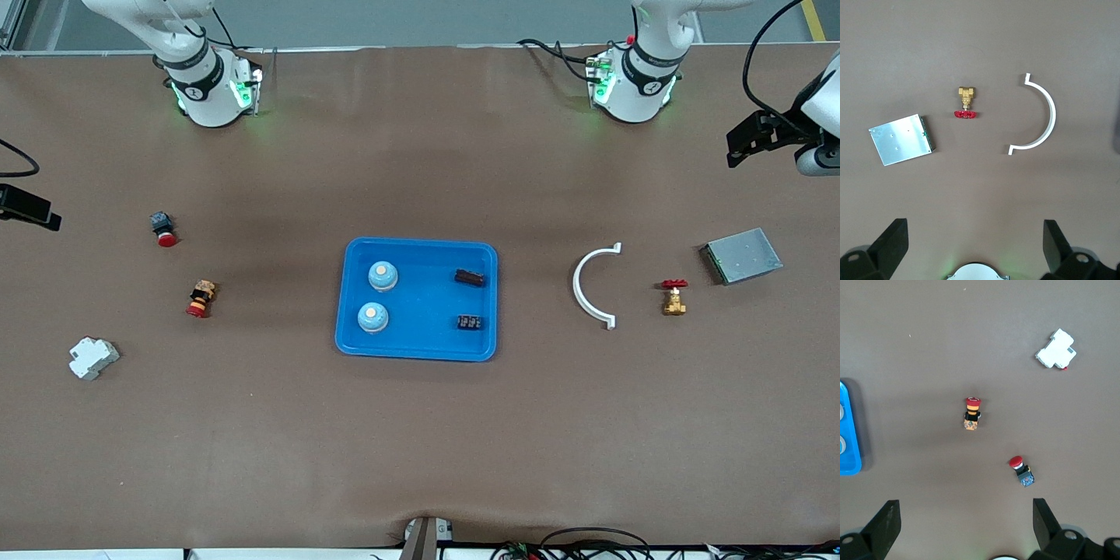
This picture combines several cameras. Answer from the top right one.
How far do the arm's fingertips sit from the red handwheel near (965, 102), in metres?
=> ~0.413 metres
